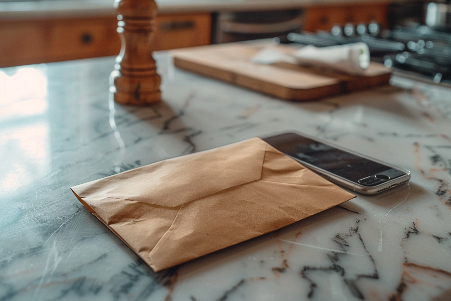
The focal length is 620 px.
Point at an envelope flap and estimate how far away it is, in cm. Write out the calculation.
Pixel: (183, 175)
Edges: (81, 197), (263, 159)
Apparent size = sqrt((263 - 81)^2 + (197 - 159)^2) = 186 px
Actual size: about 15.2 cm
Depth = focal length * actual size / apparent size = 620 * 15.2 / 186 = 50.7 cm
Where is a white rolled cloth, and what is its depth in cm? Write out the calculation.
Pixel: (321, 57)
Edges: (252, 56), (369, 58)
Apparent size = sqrt((369 - 252)^2 + (58 - 56)^2) = 117 px
Actual size: about 16.3 cm
Depth = focal length * actual size / apparent size = 620 * 16.3 / 117 = 86.4 cm
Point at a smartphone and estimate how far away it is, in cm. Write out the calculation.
Pixel: (340, 164)
Edges: (261, 138), (401, 184)
Apparent size = sqrt((401 - 261)^2 + (184 - 138)^2) = 147 px
Actual size: about 13.2 cm
Depth = focal length * actual size / apparent size = 620 * 13.2 / 147 = 55.7 cm
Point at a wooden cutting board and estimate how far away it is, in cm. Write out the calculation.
Pixel: (272, 75)
Edges: (171, 55), (386, 82)
Apparent size = sqrt((386 - 171)^2 + (82 - 55)^2) = 217 px
Actual size: about 30.4 cm
Depth = focal length * actual size / apparent size = 620 * 30.4 / 217 = 86.9 cm
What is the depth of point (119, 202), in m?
0.467
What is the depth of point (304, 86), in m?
0.784
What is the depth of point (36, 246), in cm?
43.8
